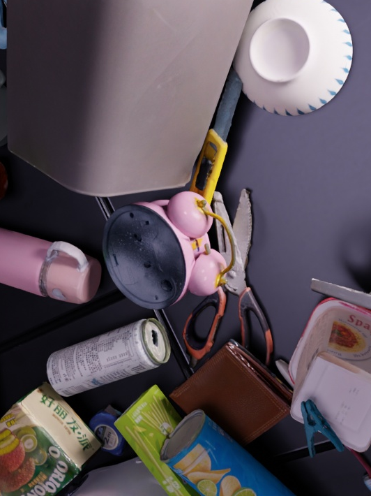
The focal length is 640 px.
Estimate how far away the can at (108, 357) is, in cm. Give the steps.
Opposite edges: (48, 380), (166, 335)
Actual size: about 15.1 cm
Size in pixels = sqrt((166 - 48)^2 + (380 - 335)^2) = 126 px
Depth = focal length * actual size / size in pixels = 640 * 15.1 / 126 = 76.7 cm
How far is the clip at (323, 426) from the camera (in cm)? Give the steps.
Opposite edges: (302, 401), (313, 457)
Actual size: about 5.1 cm
Size in pixels = sqrt((313 - 302)^2 + (457 - 401)^2) = 57 px
Depth = focal length * actual size / size in pixels = 640 * 5.1 / 57 = 57.3 cm
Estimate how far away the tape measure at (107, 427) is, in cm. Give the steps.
Opposite edges: (110, 405), (110, 453)
Actual size: about 6.1 cm
Size in pixels = 453 - 405 = 48 px
Depth = focal length * actual size / size in pixels = 640 * 6.1 / 48 = 81.3 cm
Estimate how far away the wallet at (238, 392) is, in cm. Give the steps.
Opposite edges: (202, 365), (267, 431)
Actual size: about 10.5 cm
Size in pixels = sqrt((267 - 202)^2 + (431 - 365)^2) = 93 px
Depth = focal length * actual size / size in pixels = 640 * 10.5 / 93 = 72.3 cm
